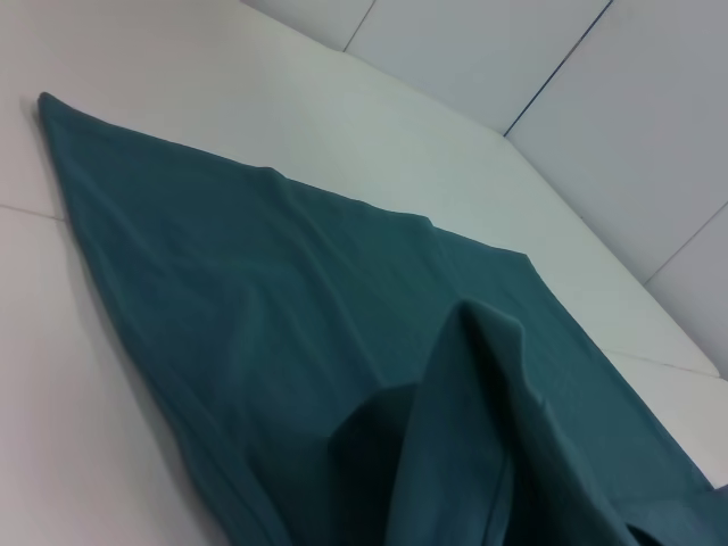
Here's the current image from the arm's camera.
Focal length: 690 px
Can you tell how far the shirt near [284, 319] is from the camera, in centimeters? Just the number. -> 42.0
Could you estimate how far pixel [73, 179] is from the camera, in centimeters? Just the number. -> 40.2
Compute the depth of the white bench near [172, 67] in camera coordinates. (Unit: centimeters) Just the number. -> 61.9
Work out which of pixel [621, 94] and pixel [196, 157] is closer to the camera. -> pixel [196, 157]
